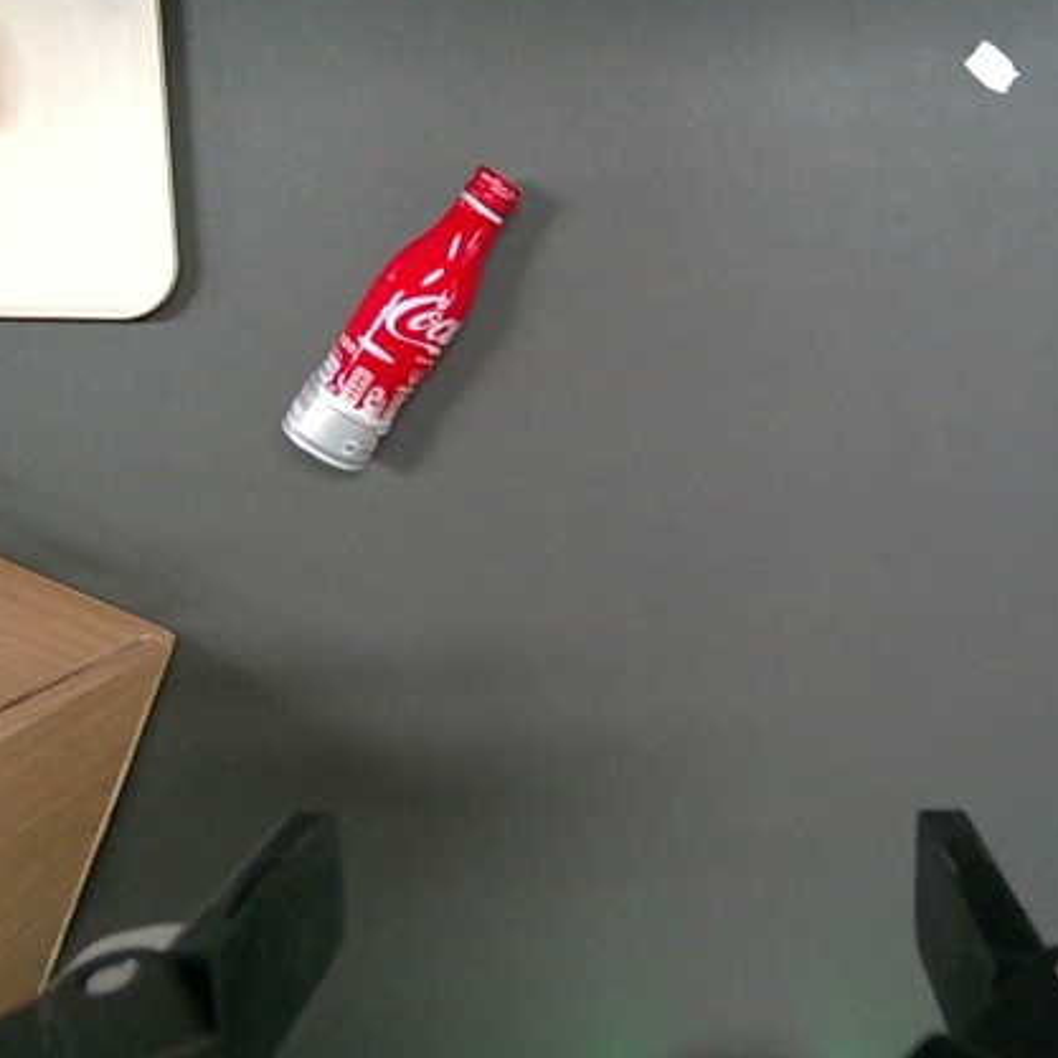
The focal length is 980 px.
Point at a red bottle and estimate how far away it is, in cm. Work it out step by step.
Position in the image: (409, 315)
Opposite edges: (315, 454), (501, 179)
Size in the image = √((501 - 315)² + (454 - 179)²) = 332 px
Physical size ≈ 18.9 cm
Distance = focal length × physical size / size in the image = 980 × 18.9 / 332 = 55.8 cm
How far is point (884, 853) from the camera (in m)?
0.627
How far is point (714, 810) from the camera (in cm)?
62.4
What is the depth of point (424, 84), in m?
0.560
